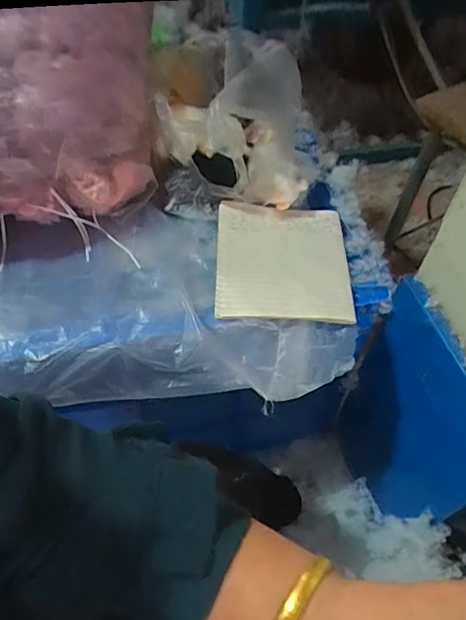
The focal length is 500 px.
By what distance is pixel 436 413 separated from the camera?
0.610 meters

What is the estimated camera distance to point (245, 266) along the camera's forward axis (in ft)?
2.190

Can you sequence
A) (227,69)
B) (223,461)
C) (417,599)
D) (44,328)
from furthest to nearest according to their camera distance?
(227,69) > (44,328) > (223,461) > (417,599)

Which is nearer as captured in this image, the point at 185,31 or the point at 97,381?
the point at 97,381

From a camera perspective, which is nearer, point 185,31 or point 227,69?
point 227,69

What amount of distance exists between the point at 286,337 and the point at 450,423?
219mm

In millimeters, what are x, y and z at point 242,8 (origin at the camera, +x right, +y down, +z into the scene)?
(25, -782, 1287)

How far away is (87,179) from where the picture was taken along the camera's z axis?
65.8 centimetres

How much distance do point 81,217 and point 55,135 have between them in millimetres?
131

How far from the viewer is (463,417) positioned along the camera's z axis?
558 millimetres

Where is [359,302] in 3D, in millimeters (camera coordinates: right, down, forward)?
(163, -10, 642)

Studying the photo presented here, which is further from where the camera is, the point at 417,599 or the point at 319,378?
the point at 319,378

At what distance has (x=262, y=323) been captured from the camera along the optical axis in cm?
61.1

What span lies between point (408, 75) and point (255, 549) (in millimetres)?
1900

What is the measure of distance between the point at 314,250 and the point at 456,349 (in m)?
0.221

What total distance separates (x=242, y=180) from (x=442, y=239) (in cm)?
28.6

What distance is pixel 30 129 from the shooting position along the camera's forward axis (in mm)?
579

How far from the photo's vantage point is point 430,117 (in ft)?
3.365

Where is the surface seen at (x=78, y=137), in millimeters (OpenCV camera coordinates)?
(-193, -215, 620)

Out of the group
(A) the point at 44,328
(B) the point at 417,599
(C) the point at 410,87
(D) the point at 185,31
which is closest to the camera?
(B) the point at 417,599

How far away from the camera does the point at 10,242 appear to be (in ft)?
2.194

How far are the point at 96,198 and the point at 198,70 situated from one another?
288mm

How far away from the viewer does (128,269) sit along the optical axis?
0.650 m
